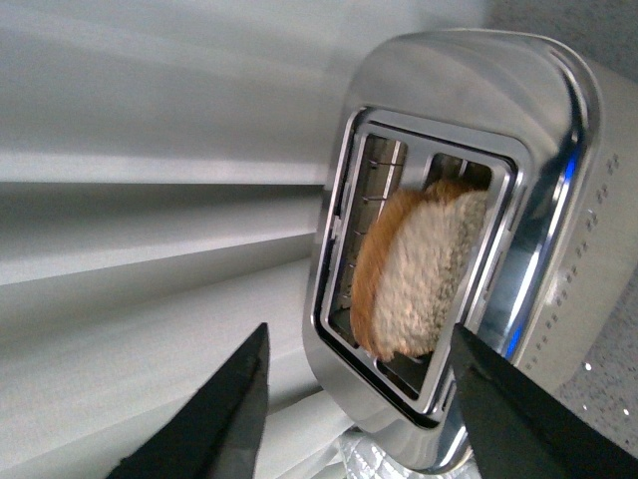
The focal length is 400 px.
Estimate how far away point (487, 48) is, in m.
0.179
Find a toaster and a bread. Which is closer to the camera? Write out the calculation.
Toaster: at (538, 199), depth ≈ 16.8 cm
Bread: at (418, 270), depth ≈ 20.3 cm
Depths: 16.8 < 20.3
Closer: toaster
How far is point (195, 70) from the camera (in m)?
0.285
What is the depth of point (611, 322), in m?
0.306
